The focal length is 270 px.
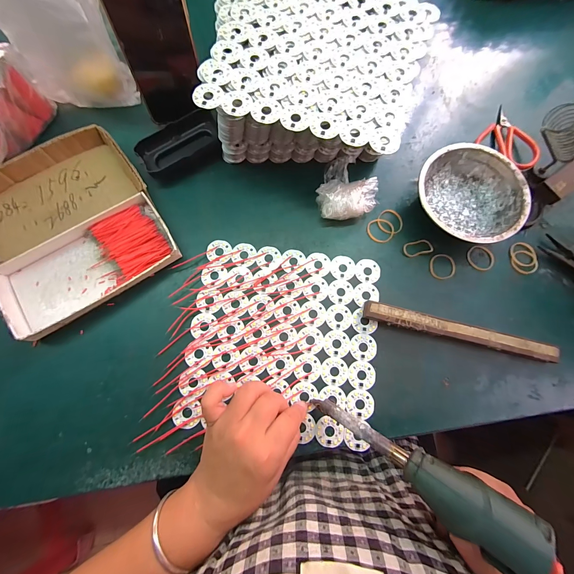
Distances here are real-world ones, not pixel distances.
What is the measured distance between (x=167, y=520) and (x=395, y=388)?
0.25 m

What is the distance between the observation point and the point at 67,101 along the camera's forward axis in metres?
0.36

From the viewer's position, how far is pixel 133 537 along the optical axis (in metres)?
0.22

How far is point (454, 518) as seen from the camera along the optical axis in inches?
7.30

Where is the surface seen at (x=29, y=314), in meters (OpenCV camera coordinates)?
(-0.290, 0.031, 0.301)

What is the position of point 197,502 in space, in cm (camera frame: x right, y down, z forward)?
(-7.6, 18.4, 22.9)

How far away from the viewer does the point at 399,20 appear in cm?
30.8

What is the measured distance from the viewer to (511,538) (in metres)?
0.17

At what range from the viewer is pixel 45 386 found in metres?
0.29

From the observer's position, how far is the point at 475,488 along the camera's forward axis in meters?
0.19

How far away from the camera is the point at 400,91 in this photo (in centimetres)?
28.4

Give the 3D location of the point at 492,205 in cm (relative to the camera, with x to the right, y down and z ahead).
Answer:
(26.3, -10.4, 34.4)

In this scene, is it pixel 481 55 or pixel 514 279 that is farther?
pixel 481 55

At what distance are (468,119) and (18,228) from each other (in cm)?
61.6

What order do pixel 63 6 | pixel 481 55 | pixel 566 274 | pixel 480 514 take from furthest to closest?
1. pixel 481 55
2. pixel 566 274
3. pixel 63 6
4. pixel 480 514

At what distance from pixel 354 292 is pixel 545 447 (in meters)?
0.78

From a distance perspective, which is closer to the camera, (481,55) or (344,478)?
(344,478)

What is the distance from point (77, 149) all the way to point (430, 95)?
49.5 cm

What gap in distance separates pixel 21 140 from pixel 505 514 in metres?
0.61

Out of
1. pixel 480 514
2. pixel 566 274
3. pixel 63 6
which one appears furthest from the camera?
pixel 566 274

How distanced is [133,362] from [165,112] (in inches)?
15.20

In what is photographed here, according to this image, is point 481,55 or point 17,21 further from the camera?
point 481,55

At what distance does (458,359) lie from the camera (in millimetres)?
308
